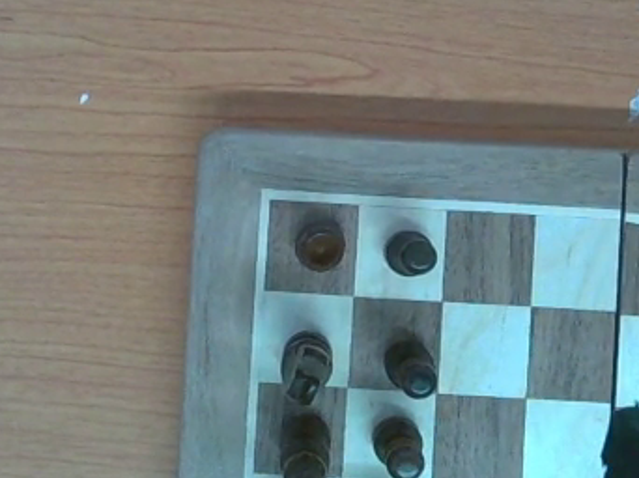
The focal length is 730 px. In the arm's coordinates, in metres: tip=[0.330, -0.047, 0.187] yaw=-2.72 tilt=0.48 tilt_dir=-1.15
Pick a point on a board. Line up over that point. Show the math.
Board: pixel (546, 340)
Where the gripper would land: (298, 313)
Gap right in the image ≈ 0.083 m
Gap up in the image ≈ -0.009 m
Image right, in the arm's axes = (cos(yaw), sin(yaw)) = (cos(-2.72), sin(-2.72)) = (-0.912, -0.409)
Image up, in the arm's axes = (-sin(yaw), cos(yaw)) = (0.409, -0.912)
Move = gap right * image right + gap up * image up = 0.083 * (-0.912, -0.409) + (-0.009) * (0.409, -0.912) = (-0.079, -0.026) m
Target = tip + move = (0.330, -0.047) + (-0.079, -0.026) = (0.251, -0.073) m
Length of the move = sqrt((-0.079)^2 + (-0.026)^2) = 0.083 m
Lined up before the move (within 0.02 m)? 0.083 >= 0.02, so no
